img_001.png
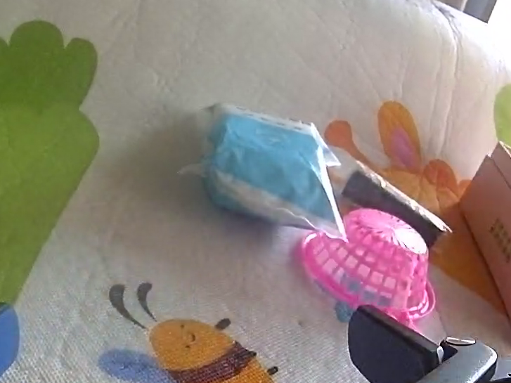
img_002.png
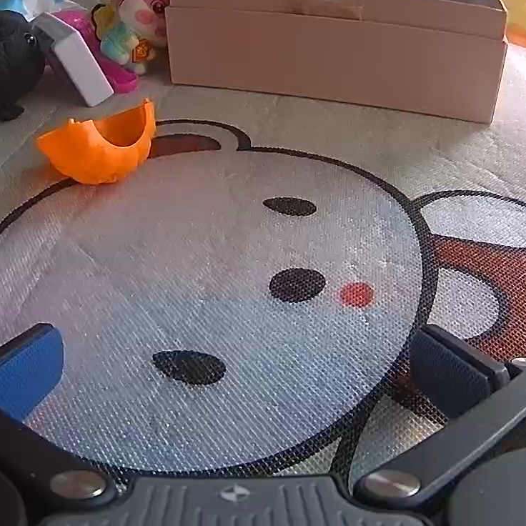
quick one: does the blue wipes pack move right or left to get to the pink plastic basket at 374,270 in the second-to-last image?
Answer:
right
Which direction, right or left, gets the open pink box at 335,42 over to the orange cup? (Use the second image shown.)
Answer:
left
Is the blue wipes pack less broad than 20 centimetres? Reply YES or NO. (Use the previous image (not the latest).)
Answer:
YES
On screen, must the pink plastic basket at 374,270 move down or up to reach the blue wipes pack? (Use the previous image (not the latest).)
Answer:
up
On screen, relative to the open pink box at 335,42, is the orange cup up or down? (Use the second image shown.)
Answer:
down
